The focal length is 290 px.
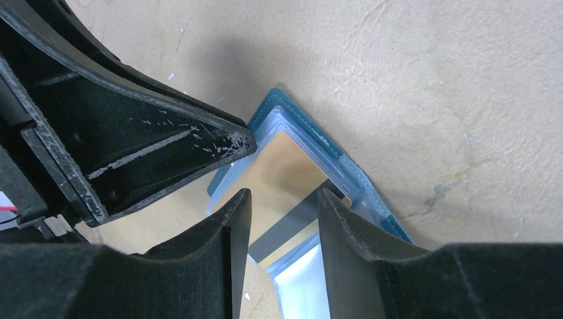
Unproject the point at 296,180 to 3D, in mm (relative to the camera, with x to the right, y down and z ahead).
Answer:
(5, 9, 162)

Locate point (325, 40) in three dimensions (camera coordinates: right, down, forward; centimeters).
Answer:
(2.1, -6.8, 15.7)

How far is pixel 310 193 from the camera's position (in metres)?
0.16

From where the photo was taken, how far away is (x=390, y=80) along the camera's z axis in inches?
5.63

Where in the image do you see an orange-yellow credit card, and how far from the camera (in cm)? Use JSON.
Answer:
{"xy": [287, 171], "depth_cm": 16.3}

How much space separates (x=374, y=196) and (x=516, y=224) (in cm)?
6.3

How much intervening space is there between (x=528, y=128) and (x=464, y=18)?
2.11 inches

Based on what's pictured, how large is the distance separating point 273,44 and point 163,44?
106 mm

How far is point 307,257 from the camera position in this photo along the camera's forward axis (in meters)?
0.18

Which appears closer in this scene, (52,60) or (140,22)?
(52,60)

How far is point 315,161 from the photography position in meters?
0.15

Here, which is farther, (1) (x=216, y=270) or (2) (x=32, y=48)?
(2) (x=32, y=48)

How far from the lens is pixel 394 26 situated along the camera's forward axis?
13.8 cm

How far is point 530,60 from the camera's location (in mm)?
114

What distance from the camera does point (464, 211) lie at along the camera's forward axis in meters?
0.14

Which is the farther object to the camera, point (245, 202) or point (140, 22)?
point (140, 22)

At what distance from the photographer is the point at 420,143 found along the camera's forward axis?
0.14m

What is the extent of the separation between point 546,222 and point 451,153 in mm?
46
